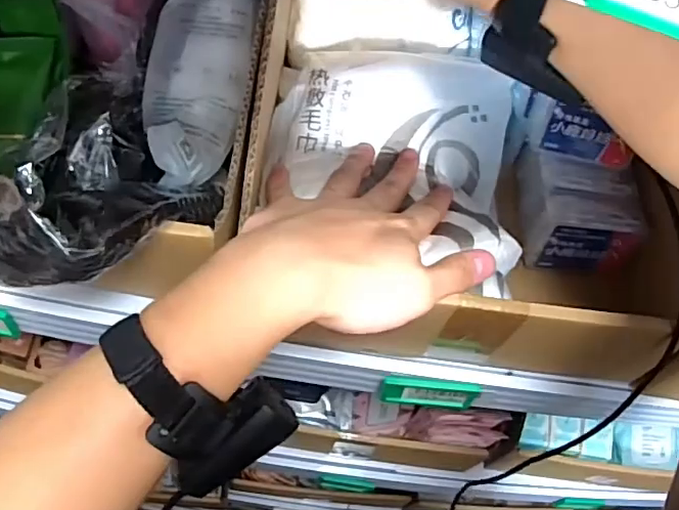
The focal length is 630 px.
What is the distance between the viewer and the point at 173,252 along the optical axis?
1.160 ft

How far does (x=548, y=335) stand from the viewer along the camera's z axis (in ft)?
1.217

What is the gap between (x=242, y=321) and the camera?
0.907 feet

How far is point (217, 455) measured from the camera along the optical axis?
315mm

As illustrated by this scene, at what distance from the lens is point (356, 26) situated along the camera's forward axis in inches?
19.49

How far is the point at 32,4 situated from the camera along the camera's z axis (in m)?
0.393

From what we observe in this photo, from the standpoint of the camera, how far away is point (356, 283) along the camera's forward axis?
0.989 ft

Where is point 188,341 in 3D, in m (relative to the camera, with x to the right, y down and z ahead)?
(-0.066, 0.038, 0.271)

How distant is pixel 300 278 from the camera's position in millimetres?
286

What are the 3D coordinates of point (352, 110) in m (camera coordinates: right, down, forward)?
(0.010, -0.102, 0.442)

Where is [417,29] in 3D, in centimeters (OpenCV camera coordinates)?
(6.8, -18.8, 50.4)

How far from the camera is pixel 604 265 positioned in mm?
473
